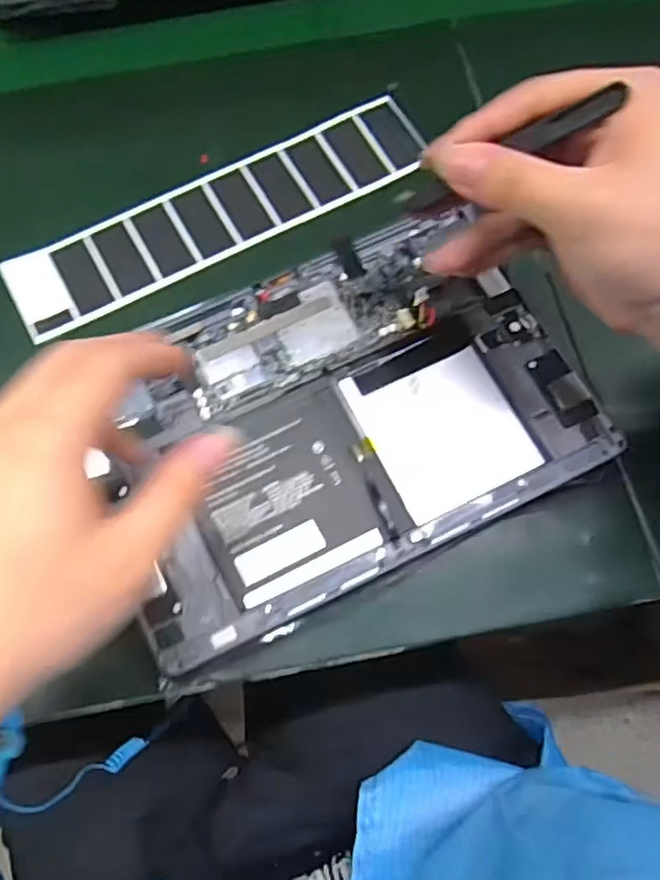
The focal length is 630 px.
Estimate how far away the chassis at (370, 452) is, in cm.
32.4
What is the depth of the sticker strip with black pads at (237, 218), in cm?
38.6
